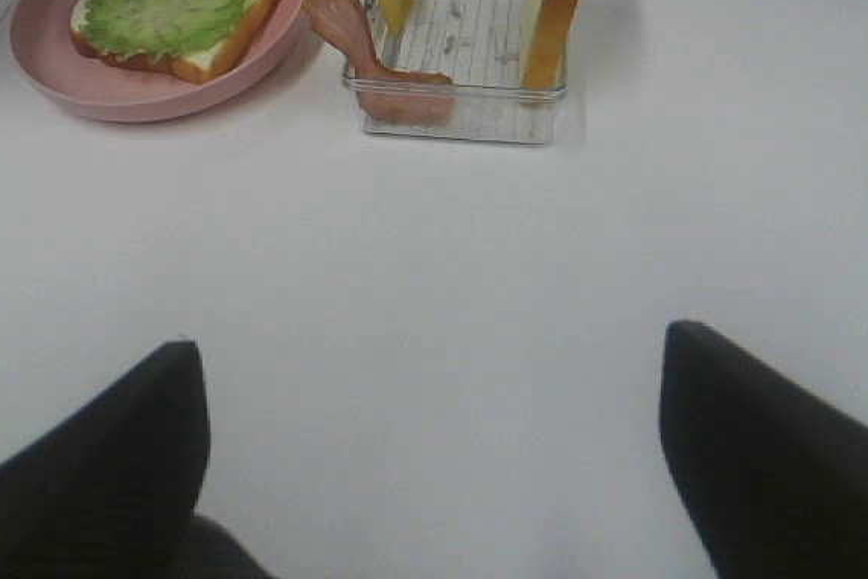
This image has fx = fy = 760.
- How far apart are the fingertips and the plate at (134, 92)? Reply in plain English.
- The distance from the fingertips to the plate at (134, 92) is 44.1 cm.
